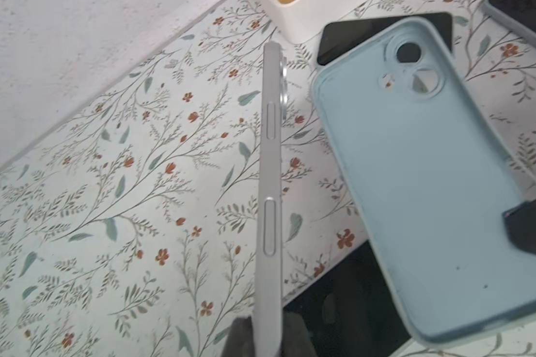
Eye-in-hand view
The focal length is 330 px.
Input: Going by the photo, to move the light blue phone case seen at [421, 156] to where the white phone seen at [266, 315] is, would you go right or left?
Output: left
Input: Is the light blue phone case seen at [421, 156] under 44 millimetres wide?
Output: No.
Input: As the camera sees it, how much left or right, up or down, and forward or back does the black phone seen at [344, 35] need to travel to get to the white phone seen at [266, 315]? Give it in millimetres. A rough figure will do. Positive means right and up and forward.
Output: [-92, -173, -328]
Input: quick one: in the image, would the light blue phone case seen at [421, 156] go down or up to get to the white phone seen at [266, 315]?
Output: down
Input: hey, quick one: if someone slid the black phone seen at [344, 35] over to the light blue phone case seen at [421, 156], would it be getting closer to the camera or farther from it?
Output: closer
